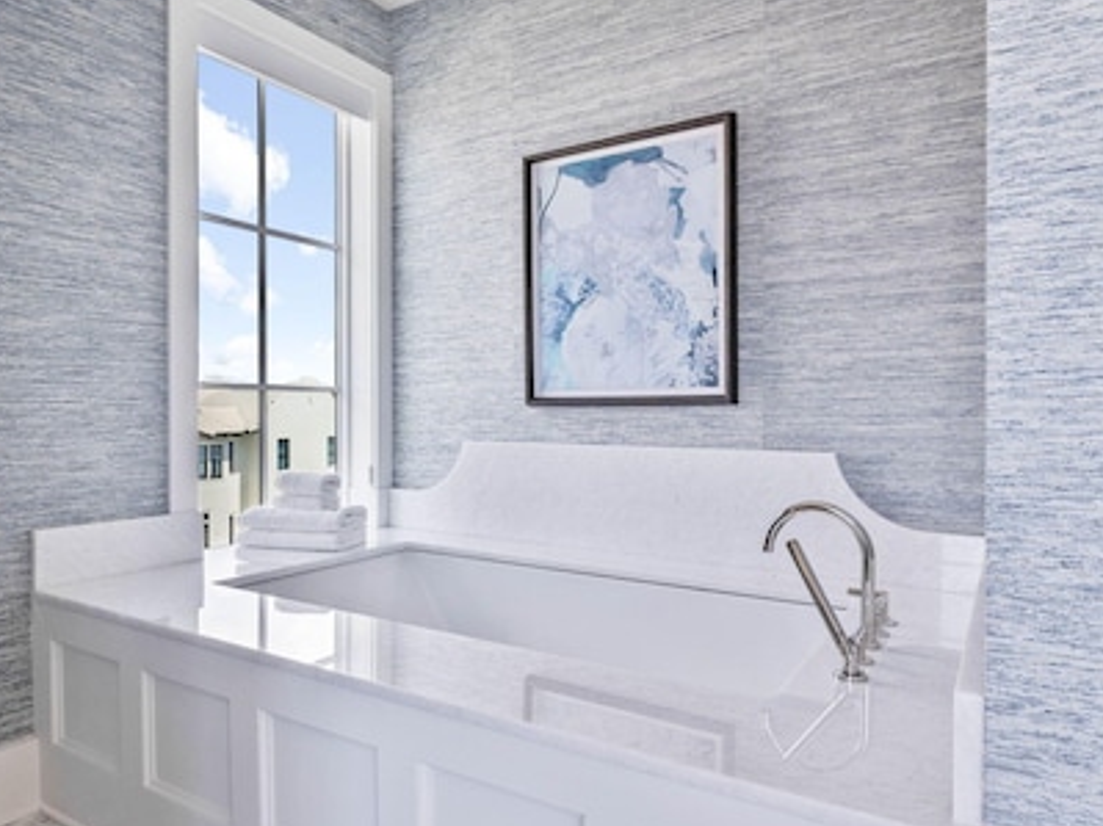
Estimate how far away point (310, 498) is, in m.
2.65
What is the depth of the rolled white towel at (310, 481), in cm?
266.8
